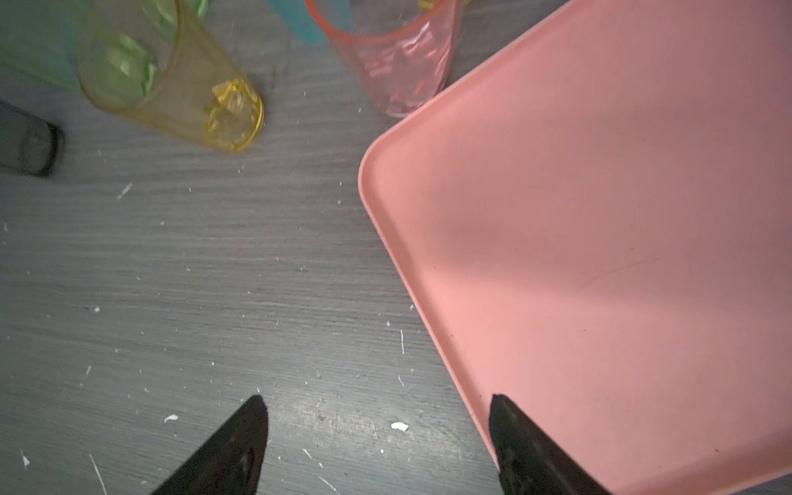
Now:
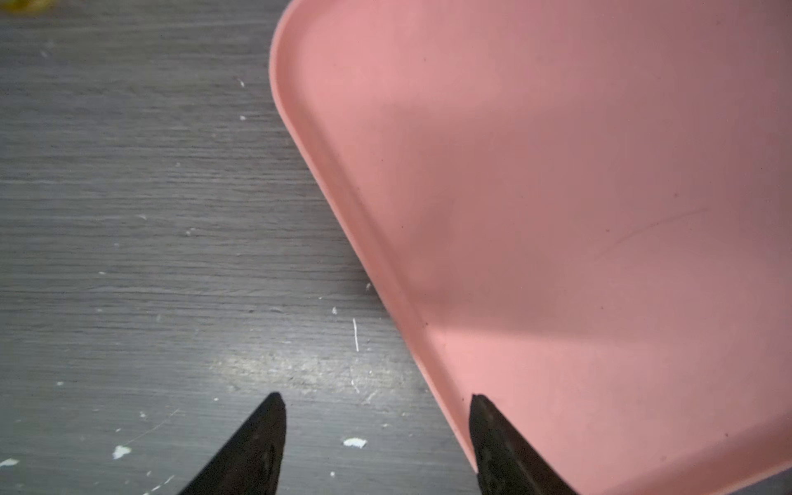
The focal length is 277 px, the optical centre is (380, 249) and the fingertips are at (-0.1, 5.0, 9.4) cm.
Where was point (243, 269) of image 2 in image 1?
[332, 293]
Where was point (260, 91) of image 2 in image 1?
[350, 187]
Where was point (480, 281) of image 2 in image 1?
[489, 306]
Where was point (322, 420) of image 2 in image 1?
[375, 405]
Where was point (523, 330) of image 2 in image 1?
[524, 344]
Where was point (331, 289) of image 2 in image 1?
[387, 308]
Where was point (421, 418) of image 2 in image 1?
[449, 410]
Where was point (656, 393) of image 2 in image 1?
[641, 405]
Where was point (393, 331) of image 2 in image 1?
[428, 340]
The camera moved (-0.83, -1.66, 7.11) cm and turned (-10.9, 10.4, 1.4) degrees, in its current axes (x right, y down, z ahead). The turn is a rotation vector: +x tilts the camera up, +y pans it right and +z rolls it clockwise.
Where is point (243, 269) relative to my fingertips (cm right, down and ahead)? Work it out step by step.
In image 1: (332, 293)
Lens distortion: small
Without the rotation = (332, 293) rotated by (10.9, -10.4, -1.4) degrees = (279, 242)
Shift in x = 279 - 243 = 36 px
Pixels from centre = 279 - 380 = -101 px
Depth = (focal length * move right - pixels from centre * move ahead) / shift = (277 * (-0.83) - (-101) * 7.11) / 36 = (-229.91 - (-718.11)) / 36 = 488.2 / 36 = 13.6 cm
Right of the camera = (x - centre x) * depth / focal length = (243 - 380) * 13.6 / 277 = -6.7 cm
Down from the camera = (y - centre y) * depth / focal length = (269 - 249) * 13.6 / 277 = 1.0 cm
From the fingertips = (right, down, depth) - fingertips = (-6.7, 1.0, 13.6) - (-0.1, 5.0, 9.4) = (-6.6, -4.0, 4.2) cm
Would closing now pinch that exact spot? no
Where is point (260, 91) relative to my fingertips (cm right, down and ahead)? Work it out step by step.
In image 1: (350, 187)
Lens distortion: small
Without the rotation = (350, 187) rotated by (10.9, -10.4, -1.4) degrees = (291, 126)
Shift in y = 126 - 91 = 35 px
Pixels from centre = 126 - 249 = -123 px
Depth = (focal length * move down - pixels from centre * move ahead) / shift = (277 * (-1.66) - (-123) * 7.11) / 35 = (-459.82 - (-874.53)) / 35 = 414.71 / 35 = 11.8 cm
Right of the camera: about -5.1 cm
Down from the camera: about -6.3 cm
From the fingertips = (right, down, depth) - fingertips = (-5.1, -6.3, 11.8) - (-0.1, 5.0, 9.4) = (-5.0, -11.3, 2.4) cm
Would closing now pinch that exact spot? no
